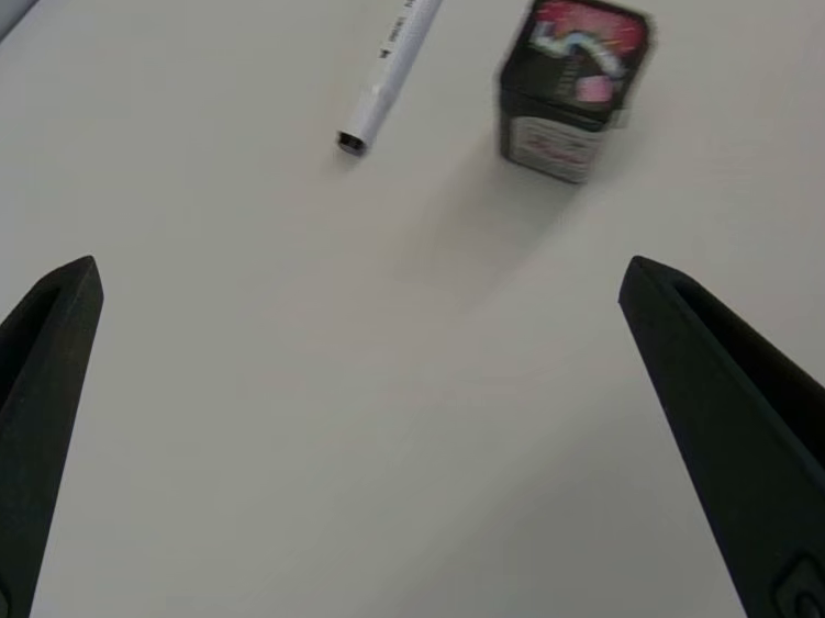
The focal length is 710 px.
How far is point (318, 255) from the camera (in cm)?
33.7
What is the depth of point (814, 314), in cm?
27.9
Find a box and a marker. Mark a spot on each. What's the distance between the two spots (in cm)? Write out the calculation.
Box: at (569, 83), depth ≈ 23.9 cm
Marker: at (411, 27), depth ≈ 33.4 cm
Offset in the image plane ≈ 7.0 cm
Depth offset = 33.4 - 23.9 = 9.5 cm
Straight-line distance = √(offset in the image plane² + depth offset²) = √(7.0² + 9.5²) = 11.8 cm
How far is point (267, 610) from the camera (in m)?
0.32
